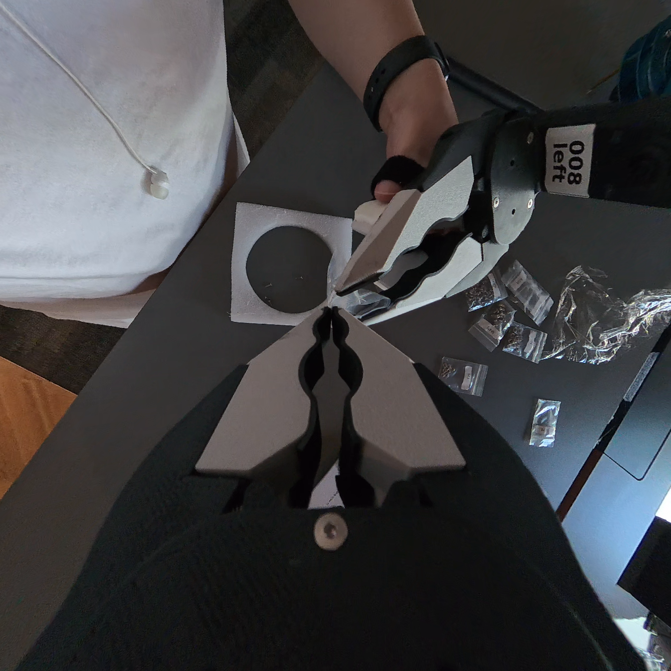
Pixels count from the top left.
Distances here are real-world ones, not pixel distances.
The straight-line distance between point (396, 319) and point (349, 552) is 29 cm.
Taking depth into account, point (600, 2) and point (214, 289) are 59 cm apart.
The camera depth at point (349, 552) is 5 cm.
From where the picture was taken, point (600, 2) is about 35 cm away.
